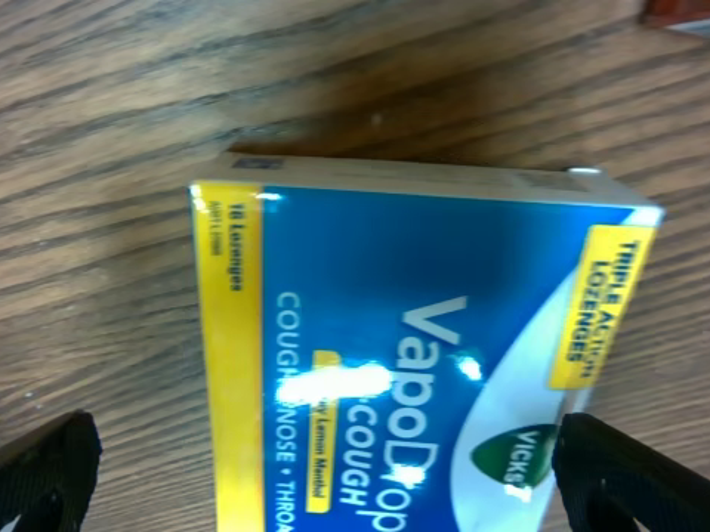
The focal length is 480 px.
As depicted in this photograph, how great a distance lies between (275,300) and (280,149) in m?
0.036

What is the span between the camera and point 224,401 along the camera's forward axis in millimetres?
99

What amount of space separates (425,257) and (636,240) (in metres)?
0.036

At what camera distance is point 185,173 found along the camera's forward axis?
106 millimetres

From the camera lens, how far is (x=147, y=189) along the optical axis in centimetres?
10.7

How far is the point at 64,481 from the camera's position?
80 mm

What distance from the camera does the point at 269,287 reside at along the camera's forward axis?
8.8 centimetres

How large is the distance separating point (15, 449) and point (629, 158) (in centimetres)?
13.0

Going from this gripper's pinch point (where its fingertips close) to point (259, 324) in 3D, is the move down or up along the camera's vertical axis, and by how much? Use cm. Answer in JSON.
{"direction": "up", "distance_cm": 2.3}

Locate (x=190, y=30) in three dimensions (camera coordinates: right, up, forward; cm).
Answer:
(-3.3, 4.7, 9.3)

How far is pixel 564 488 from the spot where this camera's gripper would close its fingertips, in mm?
49

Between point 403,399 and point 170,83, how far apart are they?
8.1 centimetres

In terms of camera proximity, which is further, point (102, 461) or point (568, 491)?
point (102, 461)

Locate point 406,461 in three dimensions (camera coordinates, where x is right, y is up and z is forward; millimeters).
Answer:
(11, -43, 106)

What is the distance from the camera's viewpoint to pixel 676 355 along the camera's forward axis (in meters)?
0.133

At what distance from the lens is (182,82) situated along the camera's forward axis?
0.098 meters

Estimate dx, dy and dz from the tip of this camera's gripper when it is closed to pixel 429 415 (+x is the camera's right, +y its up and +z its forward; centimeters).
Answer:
(2.3, 0.3, 0.6)

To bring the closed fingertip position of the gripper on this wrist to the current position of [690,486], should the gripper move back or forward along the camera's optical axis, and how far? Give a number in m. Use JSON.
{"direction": "back", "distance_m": 0.027}

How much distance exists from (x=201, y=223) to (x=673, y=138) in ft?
0.331

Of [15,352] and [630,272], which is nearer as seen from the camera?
[630,272]

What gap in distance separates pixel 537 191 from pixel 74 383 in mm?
128

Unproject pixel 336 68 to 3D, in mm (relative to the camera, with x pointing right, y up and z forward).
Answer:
(-4, 41, 98)

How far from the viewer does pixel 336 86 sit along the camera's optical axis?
10.0 cm

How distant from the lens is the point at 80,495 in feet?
0.282
